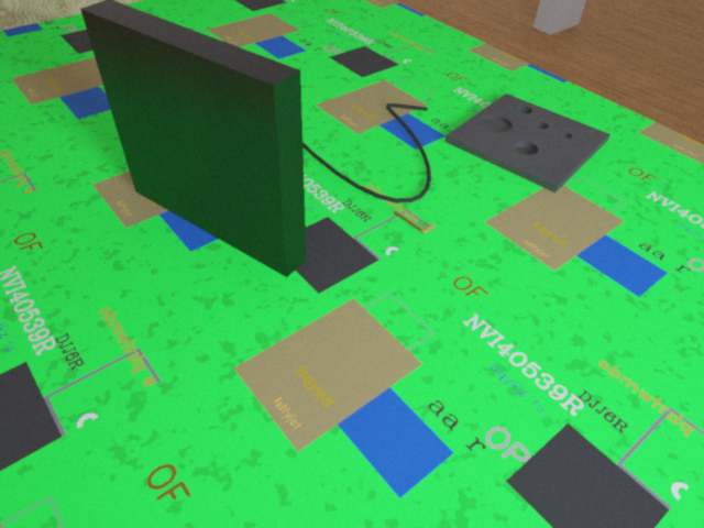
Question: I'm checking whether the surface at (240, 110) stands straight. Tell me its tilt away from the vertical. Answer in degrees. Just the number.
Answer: 0

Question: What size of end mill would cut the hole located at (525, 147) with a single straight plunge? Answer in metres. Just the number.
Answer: 0.025

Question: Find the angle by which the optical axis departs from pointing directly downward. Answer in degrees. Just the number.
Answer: 45

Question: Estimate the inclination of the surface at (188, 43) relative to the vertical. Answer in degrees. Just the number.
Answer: 90

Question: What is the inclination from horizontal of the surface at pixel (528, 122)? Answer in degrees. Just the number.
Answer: 1

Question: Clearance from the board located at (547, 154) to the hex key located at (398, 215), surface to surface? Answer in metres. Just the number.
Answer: 0.120

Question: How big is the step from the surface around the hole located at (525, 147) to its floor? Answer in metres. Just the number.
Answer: 0.007

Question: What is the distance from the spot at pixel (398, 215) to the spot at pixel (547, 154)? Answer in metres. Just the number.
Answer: 0.180

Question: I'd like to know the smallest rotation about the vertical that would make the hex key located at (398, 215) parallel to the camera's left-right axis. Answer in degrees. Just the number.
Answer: 47

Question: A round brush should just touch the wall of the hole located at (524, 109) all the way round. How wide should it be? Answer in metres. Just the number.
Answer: 0.019

